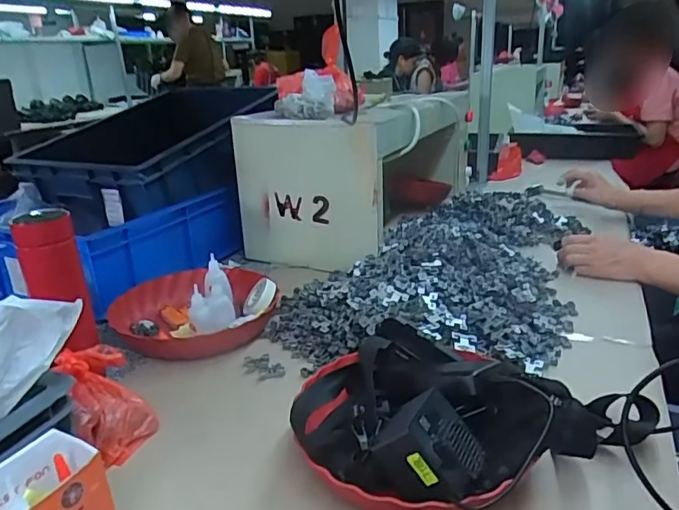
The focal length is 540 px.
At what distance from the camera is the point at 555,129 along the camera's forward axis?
2102 millimetres

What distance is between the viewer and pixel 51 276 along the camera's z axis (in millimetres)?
651

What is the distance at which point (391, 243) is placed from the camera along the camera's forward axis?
908 mm

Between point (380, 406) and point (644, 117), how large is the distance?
252.5cm

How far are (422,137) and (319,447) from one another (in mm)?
769

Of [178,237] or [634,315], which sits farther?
[178,237]

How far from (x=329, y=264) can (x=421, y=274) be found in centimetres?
29.0

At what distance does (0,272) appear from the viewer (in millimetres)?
943

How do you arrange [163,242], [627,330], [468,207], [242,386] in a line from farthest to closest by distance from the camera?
[468,207] > [163,242] > [627,330] > [242,386]

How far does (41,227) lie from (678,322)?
102.0 cm

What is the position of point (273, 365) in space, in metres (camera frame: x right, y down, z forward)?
(-0.087, 0.145, 0.710)

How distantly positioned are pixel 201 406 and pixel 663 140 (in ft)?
8.421

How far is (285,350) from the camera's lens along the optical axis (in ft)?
2.458

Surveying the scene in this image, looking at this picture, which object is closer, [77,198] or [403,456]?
[403,456]

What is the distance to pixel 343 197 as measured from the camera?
3.108 ft

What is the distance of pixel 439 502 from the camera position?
0.421 meters

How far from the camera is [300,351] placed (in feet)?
2.422

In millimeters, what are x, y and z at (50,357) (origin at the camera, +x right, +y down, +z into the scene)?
(-236, 83, 438)

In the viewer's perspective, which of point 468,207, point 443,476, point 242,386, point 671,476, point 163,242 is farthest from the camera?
point 468,207

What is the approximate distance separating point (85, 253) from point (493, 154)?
1389 millimetres

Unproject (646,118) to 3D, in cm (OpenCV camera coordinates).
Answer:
(143.0, -63.5, 250.6)

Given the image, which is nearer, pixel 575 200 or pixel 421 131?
pixel 421 131

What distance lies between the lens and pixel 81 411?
52.7 centimetres
